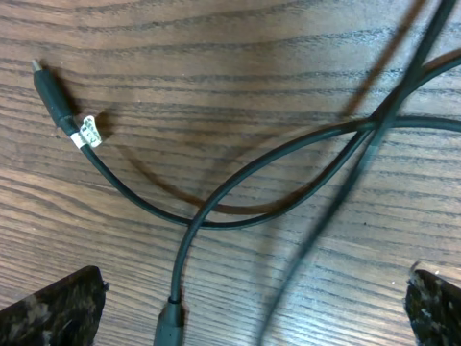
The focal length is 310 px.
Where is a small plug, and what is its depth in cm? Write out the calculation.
Position in the image: (170, 326)
Opposite edges: (158, 323), (184, 325)
Span in pixels = √((184 − 158)² + (325 − 323)²) = 26 px
Physical span ≈ 1.3 cm
Depth = focal length × physical span / span in pixels = 310 × 1.3 / 26 = 15.5 cm
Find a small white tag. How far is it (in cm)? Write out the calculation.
Position in the image: (90, 135)
Opposite edges: (84, 119), (94, 147)
Span in pixels = √((94 − 84)² + (147 − 119)²) = 30 px
Physical span ≈ 1.2 cm
Depth = focal length × physical span / span in pixels = 310 × 1.2 / 30 = 12.4 cm
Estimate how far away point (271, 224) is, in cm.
14.2
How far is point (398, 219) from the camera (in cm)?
13.5
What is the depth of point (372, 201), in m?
0.134
